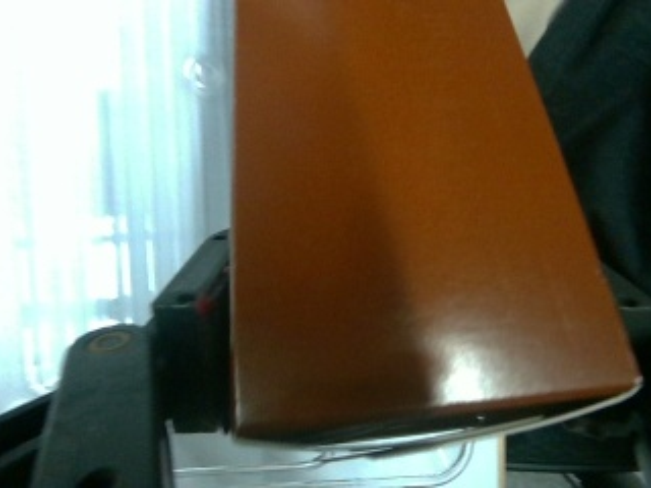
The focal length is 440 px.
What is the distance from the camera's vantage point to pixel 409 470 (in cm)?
19.3

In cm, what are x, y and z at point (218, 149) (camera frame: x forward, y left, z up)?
(18.5, 4.4, 3.9)

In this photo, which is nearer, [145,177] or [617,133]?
[145,177]

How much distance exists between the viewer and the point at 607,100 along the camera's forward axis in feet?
0.878

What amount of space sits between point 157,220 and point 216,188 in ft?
0.091

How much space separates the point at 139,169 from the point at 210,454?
0.123m

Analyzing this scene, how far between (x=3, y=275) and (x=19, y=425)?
14.6 cm

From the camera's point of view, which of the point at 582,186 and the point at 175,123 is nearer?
the point at 175,123

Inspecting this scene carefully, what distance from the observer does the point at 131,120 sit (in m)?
0.183

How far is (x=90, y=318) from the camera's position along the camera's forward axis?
18.6 centimetres

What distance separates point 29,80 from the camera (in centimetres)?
18.1

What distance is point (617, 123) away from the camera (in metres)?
0.266

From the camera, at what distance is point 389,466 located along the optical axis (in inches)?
7.61

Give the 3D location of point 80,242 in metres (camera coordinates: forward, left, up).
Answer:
(0.184, 0.100, 0.000)

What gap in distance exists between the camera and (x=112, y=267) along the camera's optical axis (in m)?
0.185

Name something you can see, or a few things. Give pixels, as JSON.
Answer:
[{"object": "reddish-brown box", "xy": [401, 222]}]

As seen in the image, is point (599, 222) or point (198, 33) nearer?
point (198, 33)

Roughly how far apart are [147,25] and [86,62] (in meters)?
0.029
